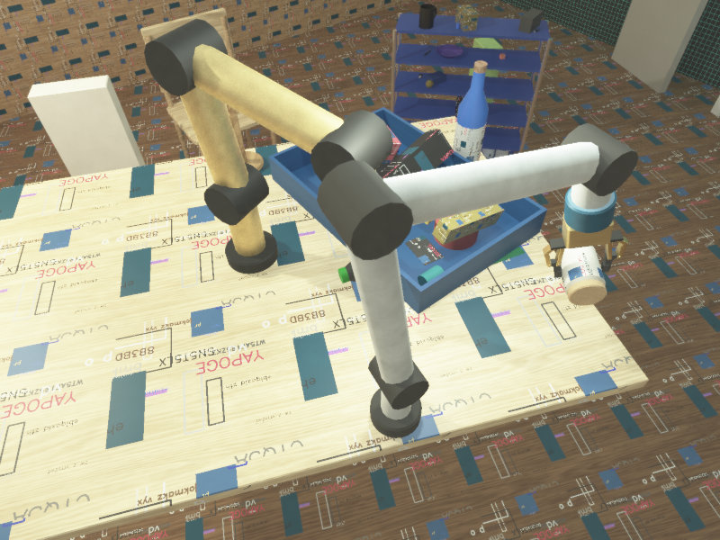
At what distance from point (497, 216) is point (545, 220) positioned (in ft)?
5.284

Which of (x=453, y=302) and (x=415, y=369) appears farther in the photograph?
(x=453, y=302)

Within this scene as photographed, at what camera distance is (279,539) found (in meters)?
1.599

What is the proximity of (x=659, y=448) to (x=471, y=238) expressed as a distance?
1.261m

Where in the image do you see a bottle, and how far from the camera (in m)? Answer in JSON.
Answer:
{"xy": [472, 117], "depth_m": 1.225}

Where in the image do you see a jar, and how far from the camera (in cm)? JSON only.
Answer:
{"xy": [582, 276], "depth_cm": 83.1}

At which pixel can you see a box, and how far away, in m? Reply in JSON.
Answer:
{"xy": [466, 223], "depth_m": 1.062}

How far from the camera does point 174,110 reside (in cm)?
253.9

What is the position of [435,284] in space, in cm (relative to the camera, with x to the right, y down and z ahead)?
(15.5, 3.1, 101.1)

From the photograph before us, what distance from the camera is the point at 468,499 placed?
1670 millimetres

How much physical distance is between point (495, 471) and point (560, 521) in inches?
9.68

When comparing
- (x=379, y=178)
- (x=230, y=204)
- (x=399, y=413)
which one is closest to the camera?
(x=379, y=178)

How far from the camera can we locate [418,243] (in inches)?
46.53

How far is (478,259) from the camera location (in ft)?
3.515

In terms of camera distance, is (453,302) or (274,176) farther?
(274,176)

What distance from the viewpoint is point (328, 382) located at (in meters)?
0.939

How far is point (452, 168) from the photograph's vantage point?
0.535 m

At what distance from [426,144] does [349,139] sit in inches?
21.27

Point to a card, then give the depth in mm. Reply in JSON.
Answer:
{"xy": [424, 250], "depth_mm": 1165}

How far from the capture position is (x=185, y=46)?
0.786 meters

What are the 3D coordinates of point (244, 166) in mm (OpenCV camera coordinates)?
(-231, -208, 982)
